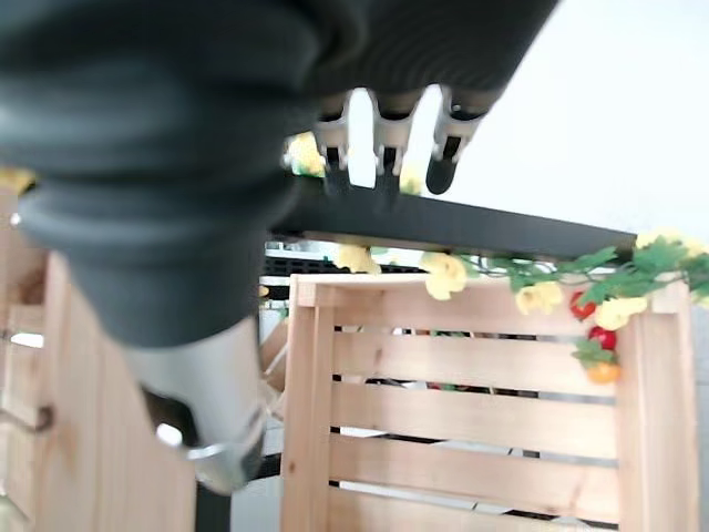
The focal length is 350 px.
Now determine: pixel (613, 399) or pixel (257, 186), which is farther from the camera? pixel (613, 399)
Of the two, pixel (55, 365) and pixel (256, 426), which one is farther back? pixel (55, 365)
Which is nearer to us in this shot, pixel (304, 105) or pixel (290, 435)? pixel (304, 105)
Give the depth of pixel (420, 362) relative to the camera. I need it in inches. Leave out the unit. 18.1
